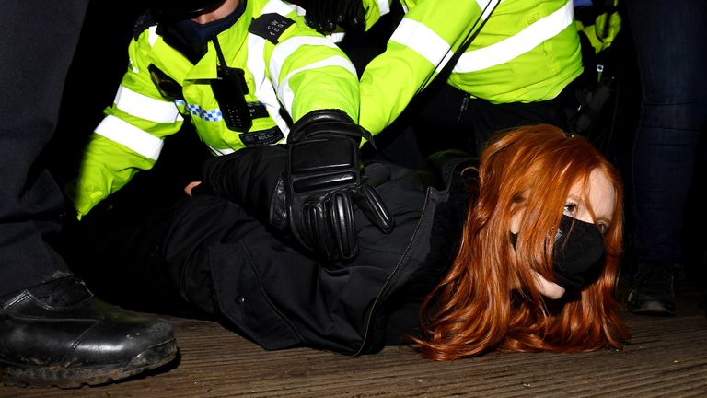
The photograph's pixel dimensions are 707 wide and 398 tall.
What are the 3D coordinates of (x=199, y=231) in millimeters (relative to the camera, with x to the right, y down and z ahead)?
(-343, 73, 1458)

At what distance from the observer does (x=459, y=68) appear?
5.91 ft

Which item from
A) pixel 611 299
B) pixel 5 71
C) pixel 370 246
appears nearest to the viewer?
pixel 5 71

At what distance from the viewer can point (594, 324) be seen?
1.43 meters

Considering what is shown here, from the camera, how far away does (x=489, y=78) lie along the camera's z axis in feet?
5.82

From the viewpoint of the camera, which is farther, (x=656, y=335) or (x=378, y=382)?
(x=656, y=335)

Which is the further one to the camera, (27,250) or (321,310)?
(321,310)

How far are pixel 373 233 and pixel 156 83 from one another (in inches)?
34.6

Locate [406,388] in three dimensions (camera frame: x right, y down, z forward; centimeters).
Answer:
(9, 32, 110)

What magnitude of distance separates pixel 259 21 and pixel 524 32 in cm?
68

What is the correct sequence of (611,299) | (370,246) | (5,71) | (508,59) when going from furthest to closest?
(508,59) > (611,299) > (370,246) > (5,71)

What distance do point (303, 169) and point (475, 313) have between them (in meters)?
0.46

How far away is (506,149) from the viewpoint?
1392mm

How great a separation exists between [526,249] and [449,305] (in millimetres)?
193

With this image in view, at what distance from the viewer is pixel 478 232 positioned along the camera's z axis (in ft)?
4.32

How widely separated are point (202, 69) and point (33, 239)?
745 mm

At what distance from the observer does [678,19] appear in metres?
1.65

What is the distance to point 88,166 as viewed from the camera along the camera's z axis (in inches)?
68.9

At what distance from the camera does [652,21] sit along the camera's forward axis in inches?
65.9

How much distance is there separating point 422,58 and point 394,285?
58cm

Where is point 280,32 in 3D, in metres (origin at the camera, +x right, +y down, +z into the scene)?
(-0.18, -0.40, 1.59)

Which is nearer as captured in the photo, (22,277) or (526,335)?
(22,277)

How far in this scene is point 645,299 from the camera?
5.65ft
